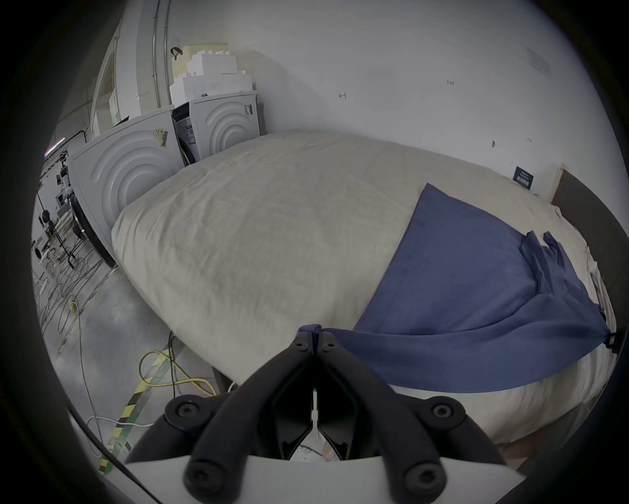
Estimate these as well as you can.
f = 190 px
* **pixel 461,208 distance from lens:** 32.0 centimeters.
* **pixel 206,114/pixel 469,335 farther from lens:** Pixel 206,114.
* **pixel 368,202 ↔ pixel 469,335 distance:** 28.2 centimeters.
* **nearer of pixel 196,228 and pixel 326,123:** Pixel 196,228.
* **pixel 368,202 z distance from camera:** 34.4 centimeters.
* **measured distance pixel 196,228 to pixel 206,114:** 87.7 centimeters.
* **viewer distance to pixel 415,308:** 18.3 centimeters.
